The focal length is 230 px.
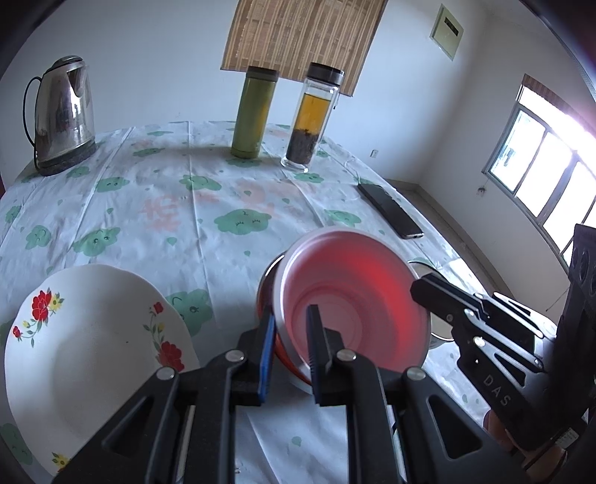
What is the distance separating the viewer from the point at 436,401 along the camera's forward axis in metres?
0.051

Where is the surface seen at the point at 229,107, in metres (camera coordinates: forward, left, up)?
(1.380, 0.454, 1.084)

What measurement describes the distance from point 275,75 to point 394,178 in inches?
110.91

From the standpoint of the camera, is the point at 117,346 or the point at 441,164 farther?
the point at 441,164

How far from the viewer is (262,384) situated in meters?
0.069

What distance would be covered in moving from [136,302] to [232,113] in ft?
5.644

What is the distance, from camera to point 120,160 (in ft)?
1.021

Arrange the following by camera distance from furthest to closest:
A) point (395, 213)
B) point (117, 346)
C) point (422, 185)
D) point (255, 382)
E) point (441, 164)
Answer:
point (422, 185)
point (441, 164)
point (395, 213)
point (117, 346)
point (255, 382)

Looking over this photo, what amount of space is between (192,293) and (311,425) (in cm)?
15.2

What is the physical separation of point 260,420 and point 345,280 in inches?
5.05

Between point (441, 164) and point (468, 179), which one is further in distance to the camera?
point (441, 164)

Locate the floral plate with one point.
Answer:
[86,346]

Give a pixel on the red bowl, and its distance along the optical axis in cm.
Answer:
[354,294], 17.8 cm

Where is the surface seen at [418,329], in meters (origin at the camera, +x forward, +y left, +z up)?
(0.139, -0.091, -0.054)

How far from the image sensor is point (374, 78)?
154.5 cm

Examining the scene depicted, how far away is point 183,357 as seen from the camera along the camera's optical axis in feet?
0.390

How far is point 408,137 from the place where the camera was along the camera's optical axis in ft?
7.283

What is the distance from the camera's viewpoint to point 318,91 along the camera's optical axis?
0.320 metres

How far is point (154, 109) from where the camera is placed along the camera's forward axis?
1132 millimetres
